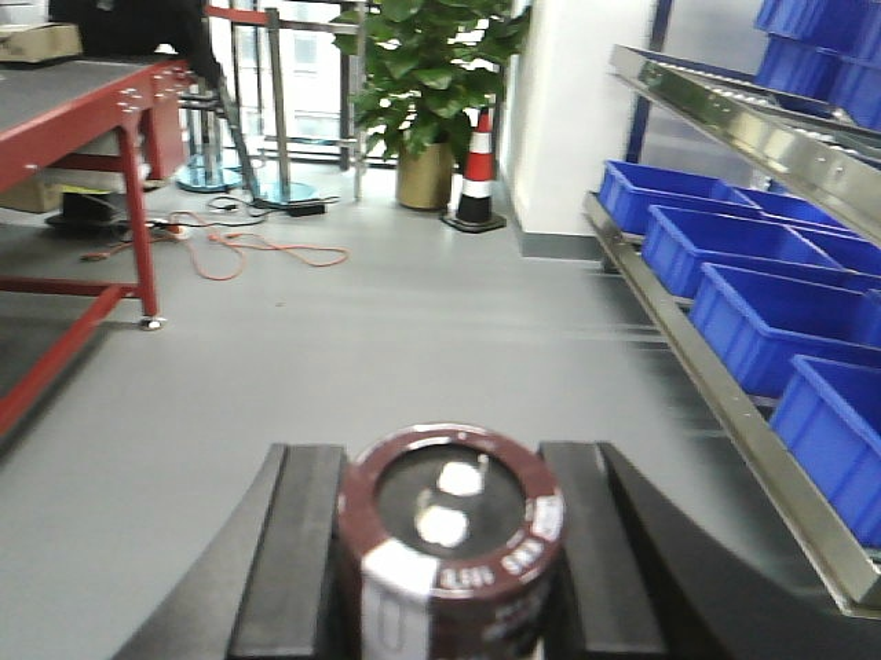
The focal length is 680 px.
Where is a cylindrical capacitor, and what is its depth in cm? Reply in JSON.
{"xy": [448, 552], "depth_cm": 8.9}
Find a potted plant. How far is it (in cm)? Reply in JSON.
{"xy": [428, 70], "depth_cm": 277.2}
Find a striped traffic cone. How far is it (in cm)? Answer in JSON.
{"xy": [481, 171], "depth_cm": 292.9}
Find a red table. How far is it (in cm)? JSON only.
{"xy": [83, 116], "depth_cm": 164.8}
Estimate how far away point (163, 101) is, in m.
2.075
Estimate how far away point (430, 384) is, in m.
1.977
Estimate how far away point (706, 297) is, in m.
1.649
